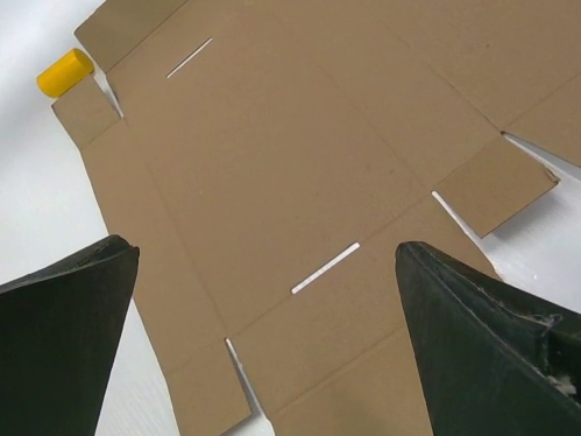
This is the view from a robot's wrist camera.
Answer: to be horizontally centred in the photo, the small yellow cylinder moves right.
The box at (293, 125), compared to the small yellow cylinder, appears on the right side in the image.
